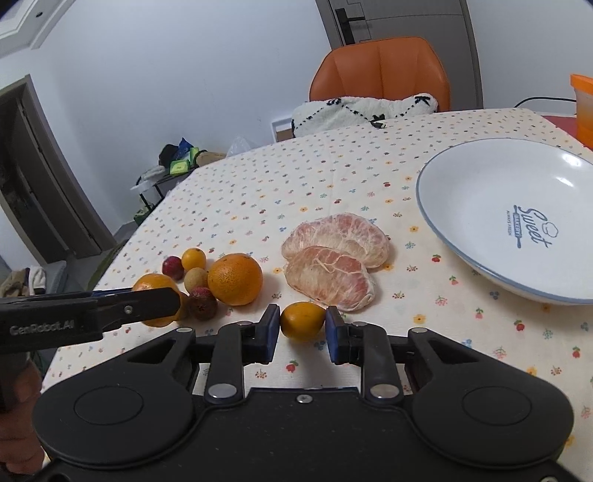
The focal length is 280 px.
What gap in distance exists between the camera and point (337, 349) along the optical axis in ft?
0.318

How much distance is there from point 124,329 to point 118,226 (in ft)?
9.271

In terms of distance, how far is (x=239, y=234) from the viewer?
0.292 m

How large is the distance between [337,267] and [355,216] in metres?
0.054

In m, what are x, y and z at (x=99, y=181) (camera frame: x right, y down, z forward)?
(-1.979, -0.615, 2.082)

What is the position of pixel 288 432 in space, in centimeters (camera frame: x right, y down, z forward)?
(-0.3, 3.6, 4.5)

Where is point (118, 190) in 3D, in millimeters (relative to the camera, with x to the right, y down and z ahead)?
(-1742, -511, 2136)

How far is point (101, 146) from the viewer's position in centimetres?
184.0

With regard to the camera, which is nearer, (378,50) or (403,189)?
(403,189)

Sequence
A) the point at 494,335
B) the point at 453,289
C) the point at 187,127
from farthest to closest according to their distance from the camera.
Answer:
the point at 187,127, the point at 453,289, the point at 494,335

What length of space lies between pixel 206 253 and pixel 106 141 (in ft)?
7.842

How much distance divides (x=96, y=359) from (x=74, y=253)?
130.87 inches

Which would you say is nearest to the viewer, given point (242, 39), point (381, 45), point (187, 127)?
point (381, 45)

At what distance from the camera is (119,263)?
338mm

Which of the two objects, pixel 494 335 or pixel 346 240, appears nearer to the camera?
pixel 494 335

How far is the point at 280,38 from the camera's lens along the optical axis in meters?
1.286

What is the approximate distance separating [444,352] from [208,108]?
1932 millimetres

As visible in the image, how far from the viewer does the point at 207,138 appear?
176.2 cm

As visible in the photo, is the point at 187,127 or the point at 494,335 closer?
the point at 494,335

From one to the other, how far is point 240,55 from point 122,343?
5.643ft

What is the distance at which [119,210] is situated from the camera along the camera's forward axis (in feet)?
7.512

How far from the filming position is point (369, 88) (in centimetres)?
80.8

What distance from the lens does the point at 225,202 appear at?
0.368 meters
